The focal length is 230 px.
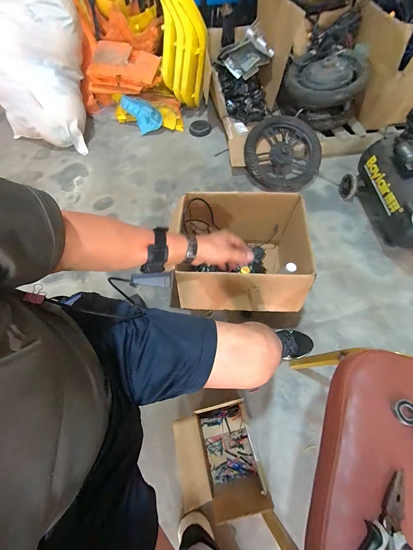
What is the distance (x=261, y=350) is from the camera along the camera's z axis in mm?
380

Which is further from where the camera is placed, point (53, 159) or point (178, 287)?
point (53, 159)

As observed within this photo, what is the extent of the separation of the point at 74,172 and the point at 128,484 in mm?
1422

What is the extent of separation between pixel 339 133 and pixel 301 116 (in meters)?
0.212

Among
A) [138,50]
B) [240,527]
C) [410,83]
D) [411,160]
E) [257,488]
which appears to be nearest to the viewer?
[257,488]

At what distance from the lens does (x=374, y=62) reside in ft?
3.492

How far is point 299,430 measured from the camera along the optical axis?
0.721 m

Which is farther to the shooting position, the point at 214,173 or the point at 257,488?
the point at 214,173

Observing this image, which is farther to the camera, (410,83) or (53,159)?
(53,159)

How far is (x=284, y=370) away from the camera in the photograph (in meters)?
0.791

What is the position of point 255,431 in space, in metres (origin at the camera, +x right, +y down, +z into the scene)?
(0.148, 0.477, 0.702)

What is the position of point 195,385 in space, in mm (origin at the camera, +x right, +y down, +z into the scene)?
(-19, 192, 401)

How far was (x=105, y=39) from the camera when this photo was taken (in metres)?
1.276

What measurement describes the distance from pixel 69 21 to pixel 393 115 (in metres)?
1.640

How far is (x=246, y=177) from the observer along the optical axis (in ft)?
3.828

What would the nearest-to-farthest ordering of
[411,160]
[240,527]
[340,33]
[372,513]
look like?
[372,513], [240,527], [411,160], [340,33]

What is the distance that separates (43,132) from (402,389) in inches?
70.15

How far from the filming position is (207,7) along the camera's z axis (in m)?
1.482

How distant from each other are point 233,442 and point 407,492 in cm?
48.8

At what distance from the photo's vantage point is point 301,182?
1133 mm

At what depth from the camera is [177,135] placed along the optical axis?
1.420m

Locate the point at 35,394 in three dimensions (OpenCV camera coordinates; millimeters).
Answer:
(-146, 102, 196)

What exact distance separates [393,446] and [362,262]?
0.739 m
